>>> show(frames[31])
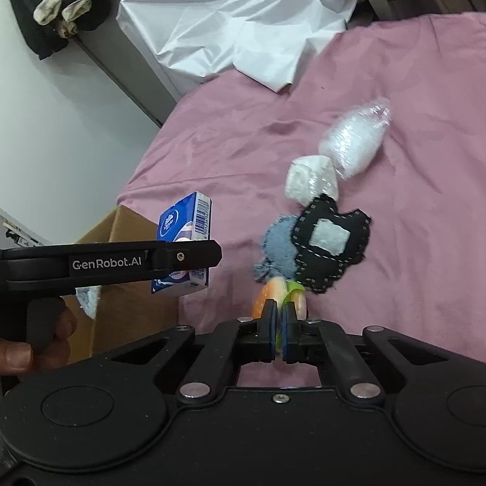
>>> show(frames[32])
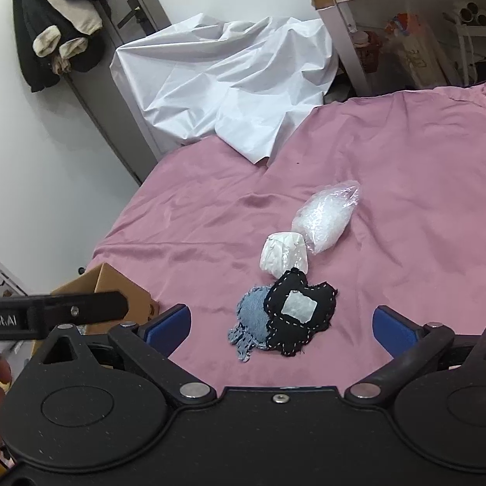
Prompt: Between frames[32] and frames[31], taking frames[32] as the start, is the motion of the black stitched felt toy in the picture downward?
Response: no

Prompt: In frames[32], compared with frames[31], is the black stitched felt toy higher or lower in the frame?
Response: lower

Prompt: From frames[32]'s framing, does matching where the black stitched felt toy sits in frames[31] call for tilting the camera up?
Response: no

